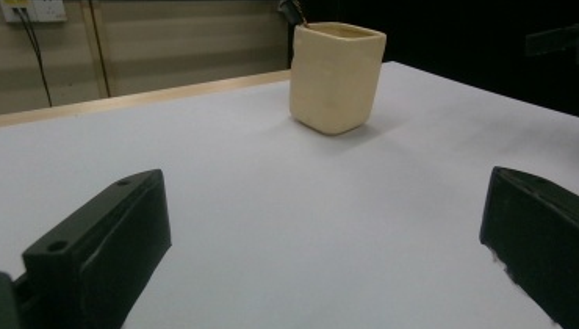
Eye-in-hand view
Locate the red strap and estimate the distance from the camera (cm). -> Not in this picture
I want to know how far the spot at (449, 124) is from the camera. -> About 45.1 centimetres
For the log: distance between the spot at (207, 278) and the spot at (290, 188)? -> About 11.3 centimetres
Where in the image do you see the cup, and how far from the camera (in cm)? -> (337, 74), 34.7 centimetres
